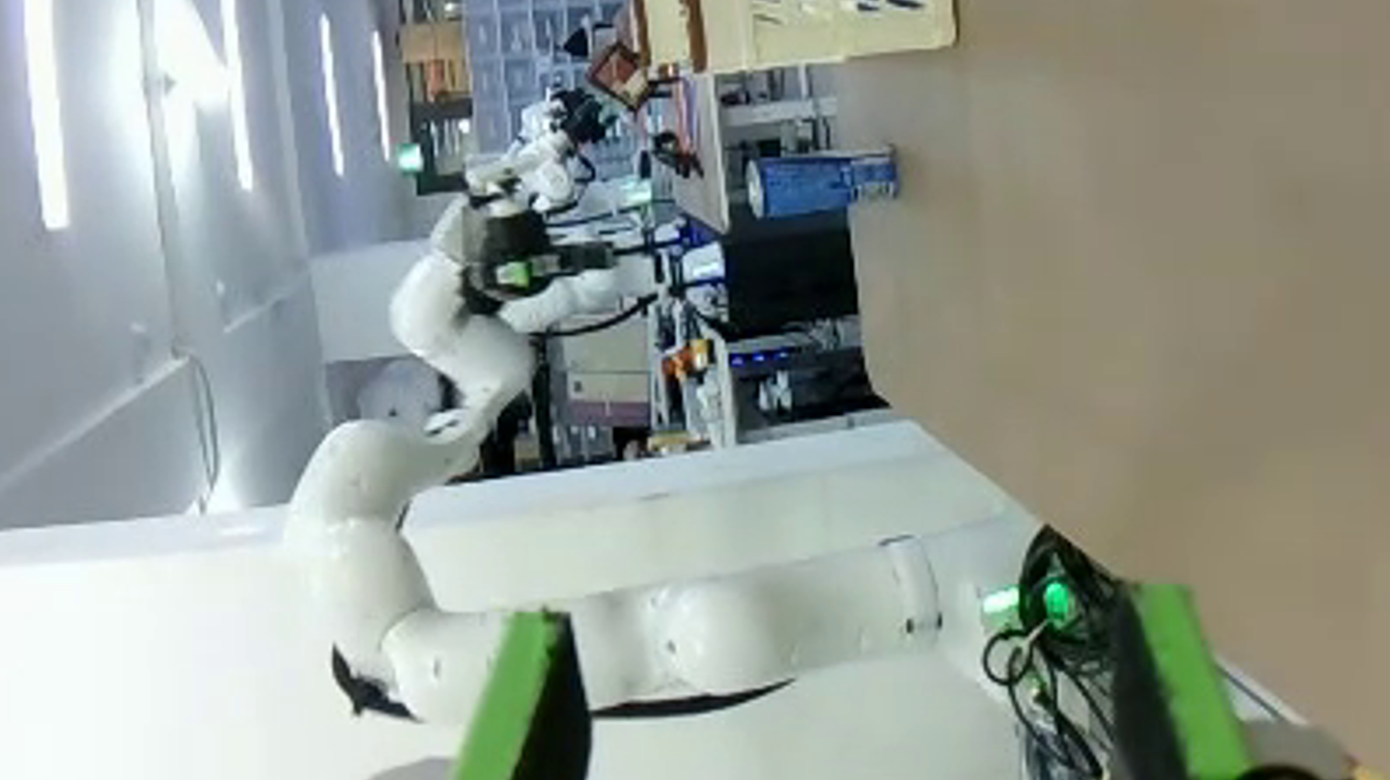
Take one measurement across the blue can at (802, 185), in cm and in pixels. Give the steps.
Actual size ≈ 12.7 cm
Edges: (746, 190), (896, 178)
Apparent size = sqrt((896 - 746)^2 + (190 - 178)^2) = 150 px
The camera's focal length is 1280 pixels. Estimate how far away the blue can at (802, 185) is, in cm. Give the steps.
Depth = focal length * actual size / apparent size = 1280 * 12.7 / 150 = 108.4 cm
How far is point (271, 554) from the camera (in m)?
1.83
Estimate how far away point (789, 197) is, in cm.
106.0
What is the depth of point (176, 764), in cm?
185.9
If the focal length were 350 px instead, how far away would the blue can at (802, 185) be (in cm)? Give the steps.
Depth = focal length * actual size / apparent size = 350 * 12.7 / 150 = 29.6 cm
